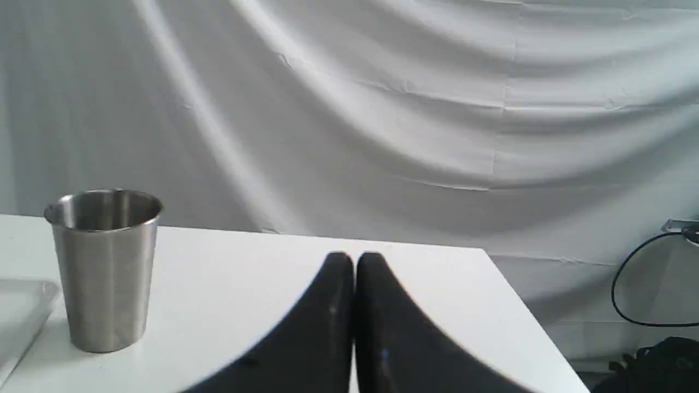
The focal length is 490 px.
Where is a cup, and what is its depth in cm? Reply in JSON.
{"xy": [102, 220], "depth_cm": 44.8}
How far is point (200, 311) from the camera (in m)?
0.496
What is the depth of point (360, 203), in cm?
102.9
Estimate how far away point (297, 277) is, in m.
0.591
